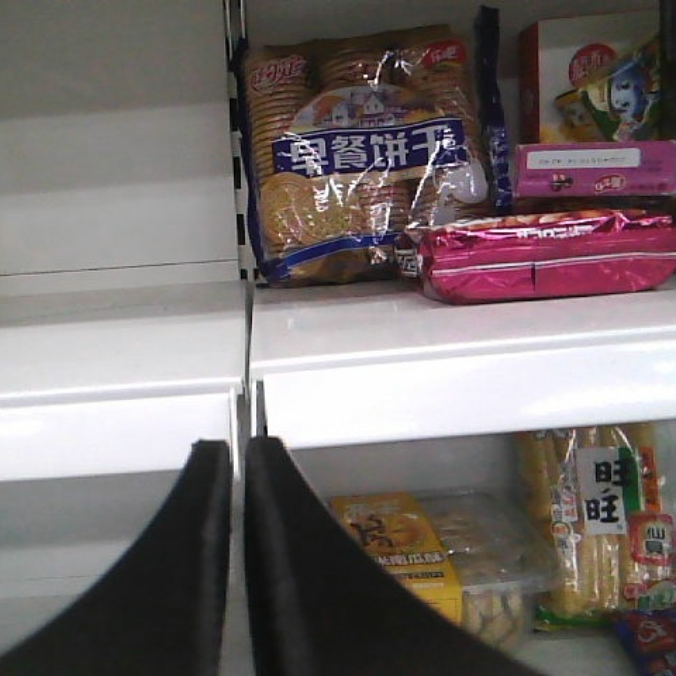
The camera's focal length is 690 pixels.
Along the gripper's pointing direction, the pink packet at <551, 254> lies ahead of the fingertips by 0.236 m.
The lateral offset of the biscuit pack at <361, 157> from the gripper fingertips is 0.096 m to the right.
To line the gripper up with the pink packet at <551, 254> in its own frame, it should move 0.160 m to the right and 0.026 m down.
